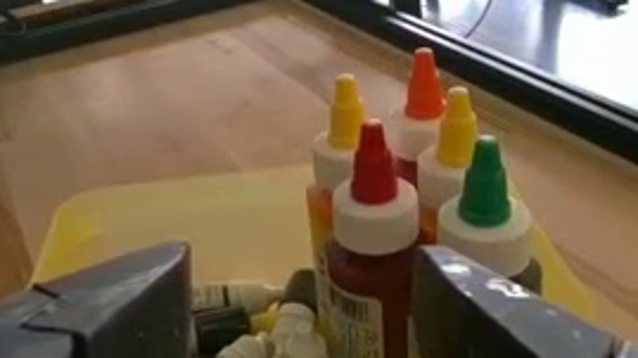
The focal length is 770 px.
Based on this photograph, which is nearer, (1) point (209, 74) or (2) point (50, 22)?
(1) point (209, 74)

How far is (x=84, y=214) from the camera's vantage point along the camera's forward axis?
1.072 feet

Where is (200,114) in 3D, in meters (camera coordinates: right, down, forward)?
(-0.087, -0.047, 0.551)

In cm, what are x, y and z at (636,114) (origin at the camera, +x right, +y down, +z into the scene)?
(18.4, -3.8, 46.9)

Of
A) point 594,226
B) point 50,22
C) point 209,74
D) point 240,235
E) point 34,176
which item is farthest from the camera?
point 50,22

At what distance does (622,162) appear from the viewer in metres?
0.451

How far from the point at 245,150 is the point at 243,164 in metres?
0.018

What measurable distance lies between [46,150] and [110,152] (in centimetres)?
4.9

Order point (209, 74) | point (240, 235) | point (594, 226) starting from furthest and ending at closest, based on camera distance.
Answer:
point (209, 74) > point (594, 226) > point (240, 235)

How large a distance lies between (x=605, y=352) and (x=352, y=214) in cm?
17.1

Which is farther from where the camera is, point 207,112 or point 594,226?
point 207,112

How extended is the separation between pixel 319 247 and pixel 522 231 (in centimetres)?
9.1

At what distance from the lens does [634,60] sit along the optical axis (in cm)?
265.3

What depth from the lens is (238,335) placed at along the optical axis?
0.330 metres

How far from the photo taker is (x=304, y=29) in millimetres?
695

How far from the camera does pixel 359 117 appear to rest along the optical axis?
0.909 feet

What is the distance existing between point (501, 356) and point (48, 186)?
0.439 metres

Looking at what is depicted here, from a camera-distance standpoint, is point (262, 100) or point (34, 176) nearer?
point (34, 176)

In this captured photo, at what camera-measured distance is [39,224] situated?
44.0cm

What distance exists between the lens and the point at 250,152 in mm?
498

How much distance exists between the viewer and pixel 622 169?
0.444 metres

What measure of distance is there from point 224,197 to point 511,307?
0.837 feet

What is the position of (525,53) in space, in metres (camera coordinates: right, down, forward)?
(0.716, -0.446, 2.780)
